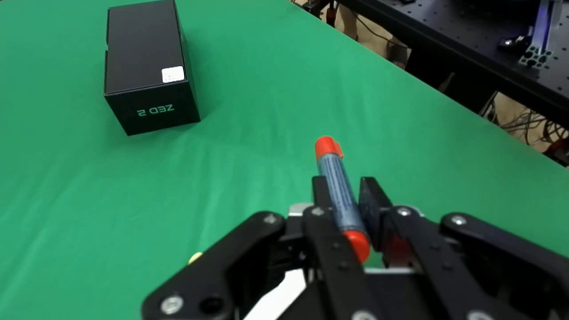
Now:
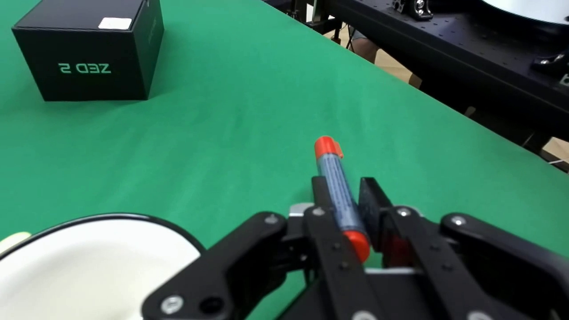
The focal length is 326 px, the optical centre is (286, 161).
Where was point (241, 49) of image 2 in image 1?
[256, 52]
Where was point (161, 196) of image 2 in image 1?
[240, 202]
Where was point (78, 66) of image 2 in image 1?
[151, 109]
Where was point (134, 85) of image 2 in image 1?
[191, 114]
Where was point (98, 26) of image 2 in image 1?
[162, 80]
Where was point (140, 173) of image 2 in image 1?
[219, 186]
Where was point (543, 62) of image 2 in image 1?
[507, 42]
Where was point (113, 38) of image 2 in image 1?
[175, 87]
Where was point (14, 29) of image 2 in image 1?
[105, 96]
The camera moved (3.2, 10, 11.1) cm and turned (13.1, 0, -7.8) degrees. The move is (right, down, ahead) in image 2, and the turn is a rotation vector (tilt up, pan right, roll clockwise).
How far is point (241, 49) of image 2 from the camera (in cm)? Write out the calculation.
In image 1: (256, 52)
Lens distortion: small
With the camera's turn undone = (256, 52) rotated by (-13.1, 0, 7.8) degrees = (267, 127)
Parallax in y = 127 - 49 = 78 px
Pixels from centre = 127 - 161 = -34 px
Depth = (focal length * move down - pixels from centre * move ahead) / parallax = (326 * 10 - (-34) * 11.1) / 78 = (3260 - (-377.4)) / 78 = 3637.4 / 78 = 46.6 cm
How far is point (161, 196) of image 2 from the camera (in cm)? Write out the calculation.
In image 1: (240, 202)
Lens distortion: small
With the camera's turn undone = (240, 202) rotated by (-13.1, 0, 7.8) degrees = (227, 274)
Parallax in y = 274 - 196 = 78 px
Pixels from centre = 274 - 161 = 113 px
Depth = (focal length * move down - pixels from centre * move ahead) / parallax = (326 * 10 - 113 * 11.1) / 78 = (3260 - 1254.3) / 78 = 2005.7 / 78 = 25.7 cm
